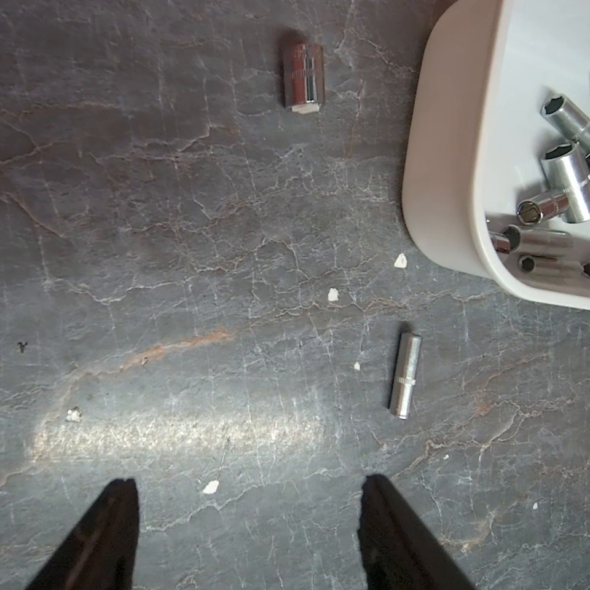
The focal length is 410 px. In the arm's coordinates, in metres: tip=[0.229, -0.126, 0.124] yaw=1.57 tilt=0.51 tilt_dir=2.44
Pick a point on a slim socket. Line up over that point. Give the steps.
Slim socket: at (549, 243)
Going straight down, the gripper lands at: (166, 353)
Error right in the image ≈ 0.238 m
Error up in the image ≈ 0.047 m
Image right, in the arm's axes = (cos(yaw), sin(yaw)) = (cos(1.57), sin(1.57)) = (0.001, 1.000)
Image up, in the arm's axes = (-sin(yaw), cos(yaw)) = (-1.000, 0.001)
Move = error right * image right + error up * image up = 0.238 * (0.001, 1.000) + 0.047 * (-1.000, 0.001) = (-0.047, 0.238) m
Goal = tip + move = (0.229, -0.126) + (-0.047, 0.238) = (0.182, 0.112) m
Distance to move = sqrt((-0.047)^2 + 0.238^2) = 0.243 m
Already lined up (within 0.02 m)? 0.243 >= 0.02, so no
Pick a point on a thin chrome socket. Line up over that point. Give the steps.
Thin chrome socket: at (409, 340)
Going straight down, the gripper lands at: (166, 353)
Error right in the image ≈ 0.140 m
Error up in the image ≈ -0.005 m, after correcting for the viewing angle (in raw pixels, the point is above the landing spot)
Image right, in the arm's axes = (cos(yaw), sin(yaw)) = (cos(1.57), sin(1.57)) = (0.001, 1.000)
Image up, in the arm's axes = (-sin(yaw), cos(yaw)) = (-1.000, 0.001)
Move = error right * image right + error up * image up = 0.140 * (0.001, 1.000) + (-0.005) * (-1.000, 0.001) = (0.005, 0.140) m
Goal = tip + move = (0.229, -0.126) + (0.005, 0.140) = (0.234, 0.014) m
Distance to move = sqrt(0.005^2 + 0.140^2) = 0.140 m
Already lined up (within 0.02 m)? 0.140 >= 0.02, so no
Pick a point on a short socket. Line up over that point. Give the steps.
Short socket: at (565, 166)
Going straight down, the gripper lands at: (166, 353)
Error right in the image ≈ 0.245 m
Error up in the image ≈ 0.092 m
Image right, in the arm's axes = (cos(yaw), sin(yaw)) = (cos(1.57), sin(1.57)) = (0.001, 1.000)
Image up, in the arm's axes = (-sin(yaw), cos(yaw)) = (-1.000, 0.001)
Move = error right * image right + error up * image up = 0.245 * (0.001, 1.000) + 0.092 * (-1.000, 0.001) = (-0.092, 0.245) m
Goal = tip + move = (0.229, -0.126) + (-0.092, 0.245) = (0.137, 0.119) m
Distance to move = sqrt((-0.092)^2 + 0.245^2) = 0.262 m
Already lined up (within 0.02 m)? 0.262 >= 0.02, so no
